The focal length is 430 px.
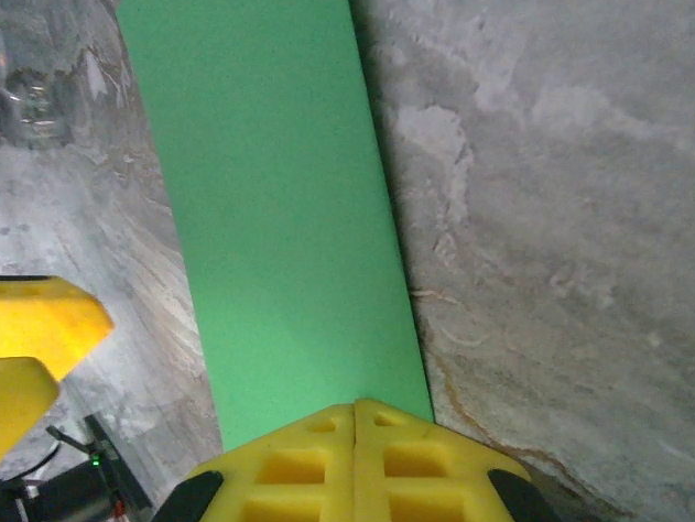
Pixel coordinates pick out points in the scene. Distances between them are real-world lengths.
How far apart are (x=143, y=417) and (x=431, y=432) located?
0.26 m

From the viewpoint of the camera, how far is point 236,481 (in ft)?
0.20

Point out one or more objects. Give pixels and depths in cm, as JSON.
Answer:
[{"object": "paper", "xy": [283, 216], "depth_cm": 9.6}, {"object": "desk", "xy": [547, 216], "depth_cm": 5.4}]

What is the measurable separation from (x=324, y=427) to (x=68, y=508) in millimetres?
448

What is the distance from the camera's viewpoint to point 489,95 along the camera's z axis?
0.06 metres

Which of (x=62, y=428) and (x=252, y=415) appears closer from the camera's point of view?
(x=252, y=415)

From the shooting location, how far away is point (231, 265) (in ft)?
0.40

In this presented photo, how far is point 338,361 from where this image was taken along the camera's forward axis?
0.10 metres

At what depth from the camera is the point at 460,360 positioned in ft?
0.23

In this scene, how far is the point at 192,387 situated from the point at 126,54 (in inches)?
5.08

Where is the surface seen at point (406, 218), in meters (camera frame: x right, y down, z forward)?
(0.010, -0.007, 0.071)

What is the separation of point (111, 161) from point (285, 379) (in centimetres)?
13.1

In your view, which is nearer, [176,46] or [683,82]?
[683,82]

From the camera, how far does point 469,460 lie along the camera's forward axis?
0.07 metres

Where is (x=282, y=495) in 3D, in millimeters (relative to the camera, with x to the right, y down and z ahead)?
(-9, 32, 58)

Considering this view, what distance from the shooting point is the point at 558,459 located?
0.202ft

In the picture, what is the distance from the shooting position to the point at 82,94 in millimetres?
190

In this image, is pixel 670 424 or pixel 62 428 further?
pixel 62 428
